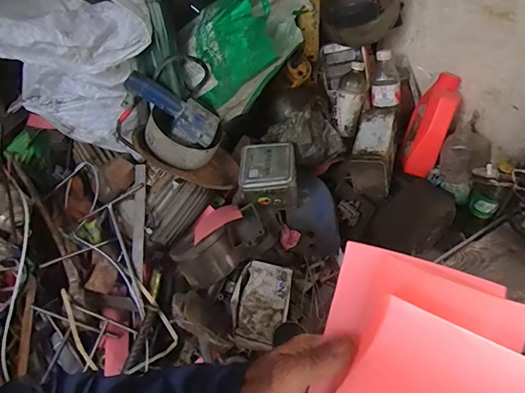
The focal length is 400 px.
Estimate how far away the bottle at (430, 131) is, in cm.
87.4
